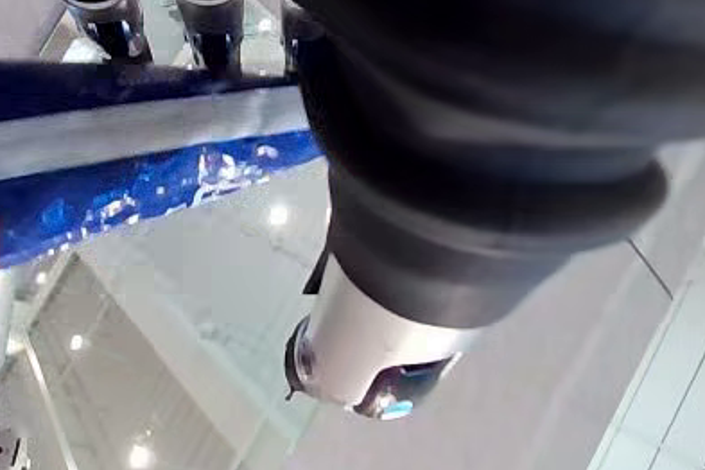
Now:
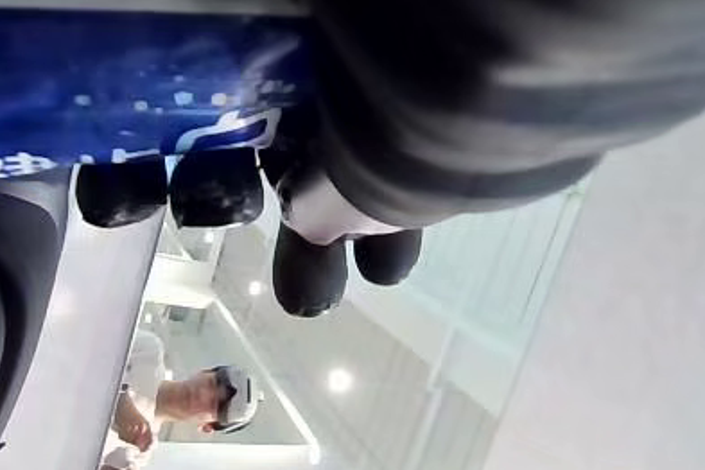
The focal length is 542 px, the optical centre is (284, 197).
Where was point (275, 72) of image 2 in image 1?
moved
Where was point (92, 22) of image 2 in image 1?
moved
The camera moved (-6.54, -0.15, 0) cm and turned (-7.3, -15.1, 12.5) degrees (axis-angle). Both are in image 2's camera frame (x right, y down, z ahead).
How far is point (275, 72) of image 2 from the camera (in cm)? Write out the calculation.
Same point in image 1: it moved, so can't triangulate
Depth by eye ~ 8.1 cm
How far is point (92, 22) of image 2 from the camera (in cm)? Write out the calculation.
Same point in image 1: it moved, so can't triangulate
Depth by eye ~ 6.9 cm
